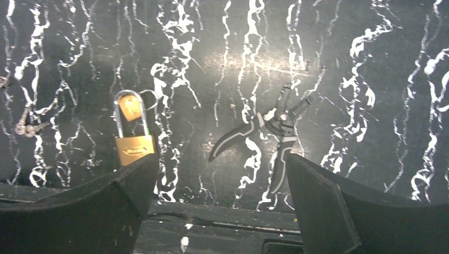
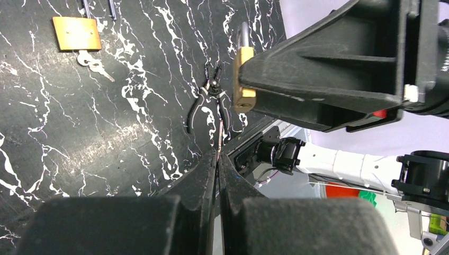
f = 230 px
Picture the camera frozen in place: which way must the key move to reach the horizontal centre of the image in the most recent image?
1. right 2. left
1
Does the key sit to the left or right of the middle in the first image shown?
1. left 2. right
1
